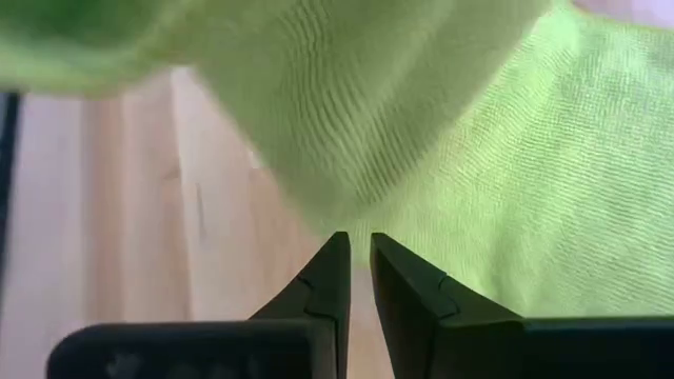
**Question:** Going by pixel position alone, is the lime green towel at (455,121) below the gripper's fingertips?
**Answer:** no

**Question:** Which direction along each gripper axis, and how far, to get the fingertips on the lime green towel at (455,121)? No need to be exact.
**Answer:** 4 centimeters right, 3 centimeters up and 4 centimeters forward

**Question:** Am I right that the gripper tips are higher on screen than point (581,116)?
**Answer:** no

